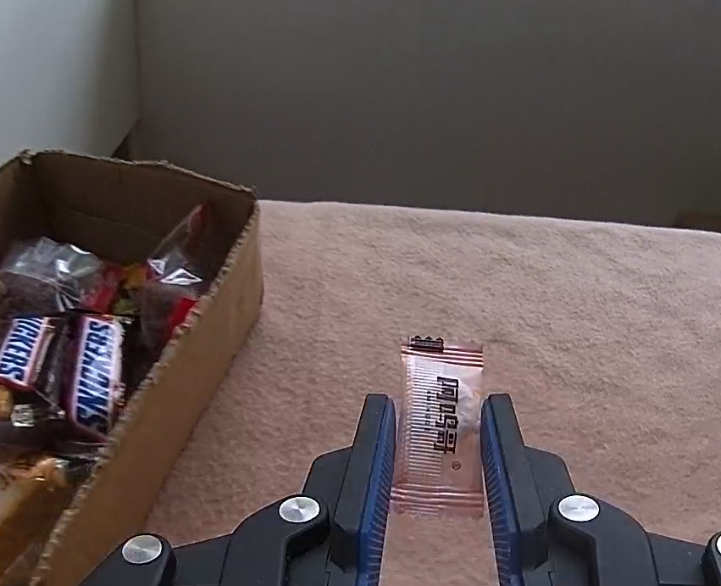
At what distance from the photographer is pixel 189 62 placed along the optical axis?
2.150 ft

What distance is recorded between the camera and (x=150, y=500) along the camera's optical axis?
0.581 feet

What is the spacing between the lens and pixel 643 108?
718mm

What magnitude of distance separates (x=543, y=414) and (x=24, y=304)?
0.821ft

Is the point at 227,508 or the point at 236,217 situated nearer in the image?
the point at 227,508

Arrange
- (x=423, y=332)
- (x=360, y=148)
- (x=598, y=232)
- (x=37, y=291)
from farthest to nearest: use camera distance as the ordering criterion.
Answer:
(x=360, y=148), (x=598, y=232), (x=423, y=332), (x=37, y=291)

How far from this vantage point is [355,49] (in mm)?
658

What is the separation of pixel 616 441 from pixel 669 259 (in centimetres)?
17.6

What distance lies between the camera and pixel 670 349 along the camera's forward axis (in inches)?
10.27

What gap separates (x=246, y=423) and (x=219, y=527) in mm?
49

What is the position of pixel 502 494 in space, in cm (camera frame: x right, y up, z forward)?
(2.3, -3.4, 8.1)

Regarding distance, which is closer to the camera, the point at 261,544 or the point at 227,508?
the point at 261,544

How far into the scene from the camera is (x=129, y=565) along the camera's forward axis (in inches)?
2.65

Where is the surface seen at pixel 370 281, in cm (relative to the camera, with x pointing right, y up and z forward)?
(0.5, 0.6, 28.5)

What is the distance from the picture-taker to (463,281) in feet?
0.956

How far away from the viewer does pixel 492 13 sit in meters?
0.625

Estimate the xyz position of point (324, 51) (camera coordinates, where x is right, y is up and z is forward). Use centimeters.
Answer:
(-5.6, 32.6, 65.8)

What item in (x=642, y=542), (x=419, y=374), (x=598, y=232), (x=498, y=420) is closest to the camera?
(x=642, y=542)

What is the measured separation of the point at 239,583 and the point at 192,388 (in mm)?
134

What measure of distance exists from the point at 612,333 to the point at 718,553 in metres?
0.229

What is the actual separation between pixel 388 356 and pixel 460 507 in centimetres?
14.0

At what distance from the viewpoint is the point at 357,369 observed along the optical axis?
0.240m

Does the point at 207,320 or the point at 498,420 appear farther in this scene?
the point at 207,320
